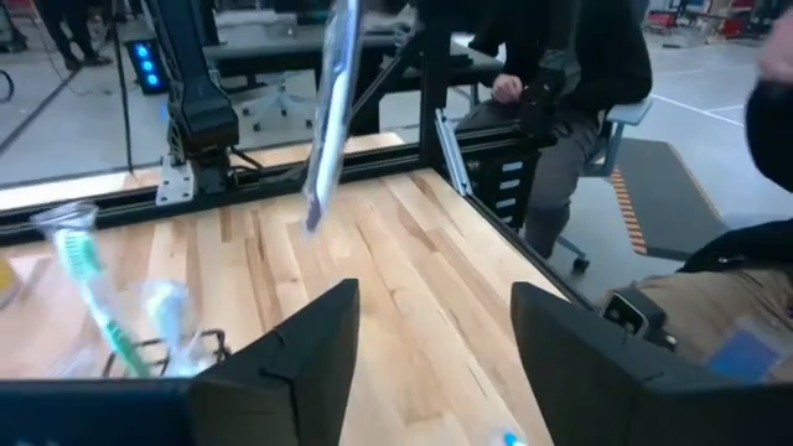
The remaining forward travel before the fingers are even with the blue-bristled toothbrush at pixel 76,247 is 11.9 cm.
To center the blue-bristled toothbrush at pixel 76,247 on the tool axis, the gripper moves 20.2 cm to the left and 3.6 cm down.
